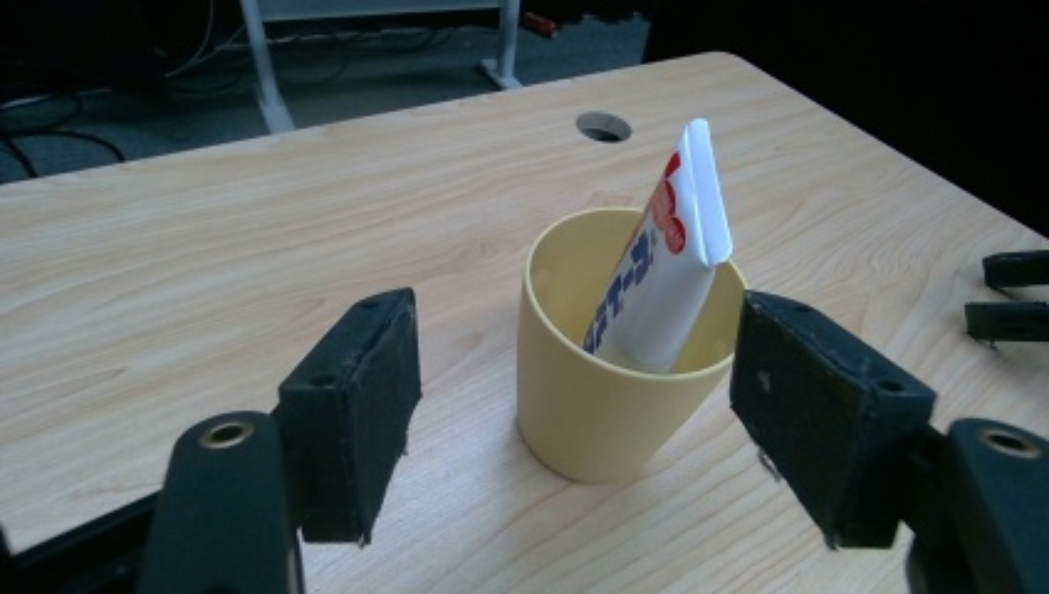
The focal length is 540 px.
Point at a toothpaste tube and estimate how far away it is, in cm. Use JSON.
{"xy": [664, 263], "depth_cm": 14.8}
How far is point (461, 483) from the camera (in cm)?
24.3
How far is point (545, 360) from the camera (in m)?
0.193
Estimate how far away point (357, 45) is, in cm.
178.7
